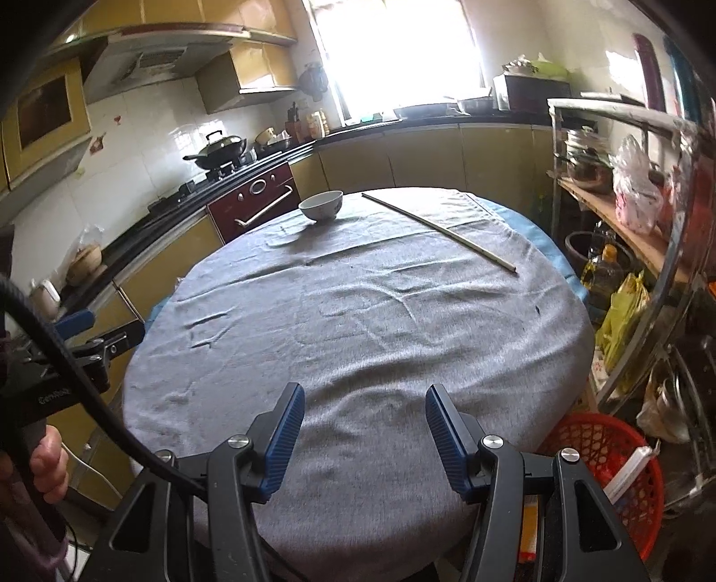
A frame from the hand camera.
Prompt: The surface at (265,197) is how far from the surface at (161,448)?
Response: 1066 mm.

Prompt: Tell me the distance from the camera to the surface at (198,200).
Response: 750 mm.

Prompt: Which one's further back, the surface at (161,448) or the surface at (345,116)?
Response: The surface at (345,116).

